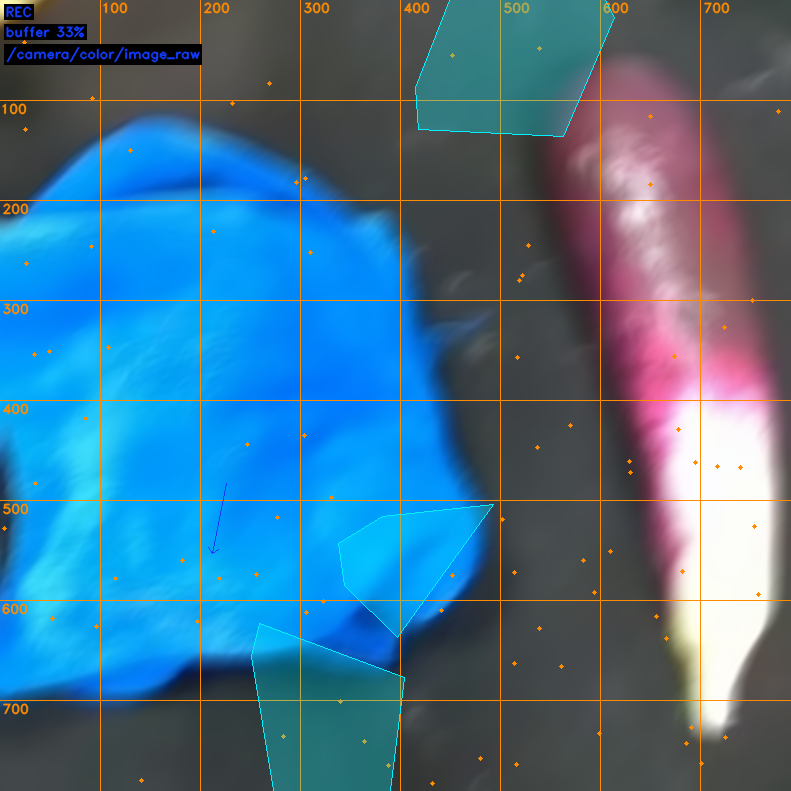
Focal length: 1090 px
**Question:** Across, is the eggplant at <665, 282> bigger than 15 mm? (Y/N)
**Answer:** Y

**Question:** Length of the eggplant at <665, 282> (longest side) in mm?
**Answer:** 151 mm

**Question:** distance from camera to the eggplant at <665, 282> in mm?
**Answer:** 265 mm

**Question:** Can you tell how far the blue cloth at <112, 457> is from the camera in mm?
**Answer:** 232 mm

